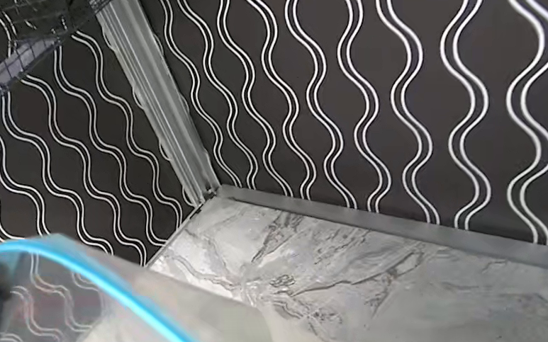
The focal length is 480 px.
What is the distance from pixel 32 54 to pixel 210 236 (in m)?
0.287

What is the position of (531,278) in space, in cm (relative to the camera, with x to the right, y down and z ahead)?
(18.0, 8.1, 43.3)

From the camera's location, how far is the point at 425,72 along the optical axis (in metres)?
0.456

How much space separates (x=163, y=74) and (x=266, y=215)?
0.211 meters

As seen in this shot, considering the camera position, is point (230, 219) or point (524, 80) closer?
point (524, 80)

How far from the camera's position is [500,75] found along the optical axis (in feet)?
1.408

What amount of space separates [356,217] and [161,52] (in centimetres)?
29.2

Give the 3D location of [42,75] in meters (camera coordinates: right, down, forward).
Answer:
(-0.259, -0.108, 0.515)

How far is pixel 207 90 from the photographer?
0.608m

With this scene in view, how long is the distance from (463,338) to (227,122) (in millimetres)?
339

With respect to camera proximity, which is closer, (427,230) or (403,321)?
(403,321)

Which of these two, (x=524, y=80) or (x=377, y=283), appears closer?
(x=524, y=80)

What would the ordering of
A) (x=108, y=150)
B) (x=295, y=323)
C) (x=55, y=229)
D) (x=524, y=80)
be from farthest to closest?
1. (x=108, y=150)
2. (x=55, y=229)
3. (x=295, y=323)
4. (x=524, y=80)

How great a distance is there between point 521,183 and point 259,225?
9.13 inches

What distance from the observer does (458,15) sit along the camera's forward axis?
16.55 inches

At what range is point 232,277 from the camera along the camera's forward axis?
1.708 feet

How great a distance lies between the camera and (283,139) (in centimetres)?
58.7

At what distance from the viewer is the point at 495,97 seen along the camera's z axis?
17.29 inches

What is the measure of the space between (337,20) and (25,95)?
1.052ft

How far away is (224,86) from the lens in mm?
590

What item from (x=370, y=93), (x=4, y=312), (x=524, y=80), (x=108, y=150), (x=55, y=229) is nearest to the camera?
(x=4, y=312)

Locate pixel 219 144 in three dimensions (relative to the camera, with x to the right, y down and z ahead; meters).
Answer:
(-0.076, -0.033, 0.657)

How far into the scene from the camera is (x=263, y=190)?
662mm
